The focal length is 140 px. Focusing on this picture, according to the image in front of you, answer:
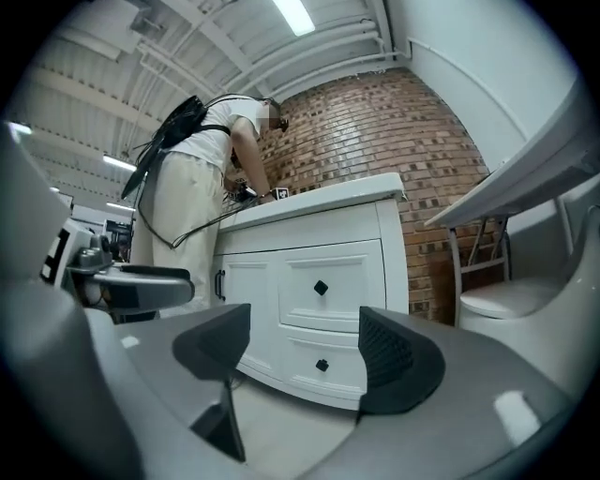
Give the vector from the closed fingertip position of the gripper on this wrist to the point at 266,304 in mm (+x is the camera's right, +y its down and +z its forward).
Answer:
(-100, 153, 307)

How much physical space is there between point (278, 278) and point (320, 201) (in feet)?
0.812

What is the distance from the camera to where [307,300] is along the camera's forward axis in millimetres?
357

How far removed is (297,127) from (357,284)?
136.1cm

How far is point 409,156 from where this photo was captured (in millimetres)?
644

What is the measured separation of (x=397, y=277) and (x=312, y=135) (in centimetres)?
116.7

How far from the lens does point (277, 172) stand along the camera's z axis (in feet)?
3.600

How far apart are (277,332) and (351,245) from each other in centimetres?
33.5

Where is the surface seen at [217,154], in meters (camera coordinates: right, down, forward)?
(-0.345, -0.351, 0.488)

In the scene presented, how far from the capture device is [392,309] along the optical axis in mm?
260

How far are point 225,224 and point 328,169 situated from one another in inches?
28.99

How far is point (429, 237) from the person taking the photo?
0.587 metres

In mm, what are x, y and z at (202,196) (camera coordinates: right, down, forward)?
(-347, -148, 428)

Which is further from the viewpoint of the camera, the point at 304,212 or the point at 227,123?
the point at 227,123

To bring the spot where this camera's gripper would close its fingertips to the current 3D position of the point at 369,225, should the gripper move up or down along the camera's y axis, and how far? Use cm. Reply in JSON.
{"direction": "up", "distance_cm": 8.4}

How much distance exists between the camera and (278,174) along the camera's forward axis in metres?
1.086

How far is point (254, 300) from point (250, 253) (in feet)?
0.522

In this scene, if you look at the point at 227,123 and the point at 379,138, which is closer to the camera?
the point at 227,123

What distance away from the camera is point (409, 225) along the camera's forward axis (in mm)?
644

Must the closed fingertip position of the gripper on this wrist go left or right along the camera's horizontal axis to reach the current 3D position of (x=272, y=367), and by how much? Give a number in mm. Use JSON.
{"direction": "left", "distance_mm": 88}

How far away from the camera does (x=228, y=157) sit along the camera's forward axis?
571 millimetres

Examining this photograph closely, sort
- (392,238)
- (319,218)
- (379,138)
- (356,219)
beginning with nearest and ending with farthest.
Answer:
(392,238) → (356,219) → (319,218) → (379,138)

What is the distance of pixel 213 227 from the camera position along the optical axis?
473mm

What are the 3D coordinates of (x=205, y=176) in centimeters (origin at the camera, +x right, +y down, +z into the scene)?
(-35.1, -22.8, 44.1)

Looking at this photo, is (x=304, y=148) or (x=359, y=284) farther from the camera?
(x=304, y=148)

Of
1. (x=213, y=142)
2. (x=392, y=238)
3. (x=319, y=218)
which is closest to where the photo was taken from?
(x=392, y=238)

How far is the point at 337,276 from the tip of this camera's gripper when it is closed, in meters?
0.248
